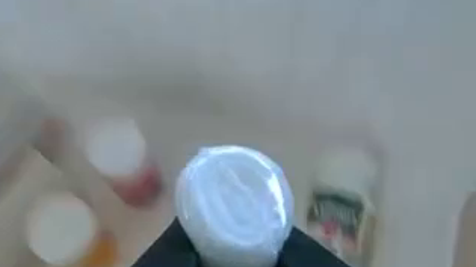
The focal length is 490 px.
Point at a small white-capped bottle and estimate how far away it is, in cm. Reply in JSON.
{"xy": [233, 201], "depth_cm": 8.9}
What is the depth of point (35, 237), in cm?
33.8
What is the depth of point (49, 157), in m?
0.41
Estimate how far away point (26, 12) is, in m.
0.35
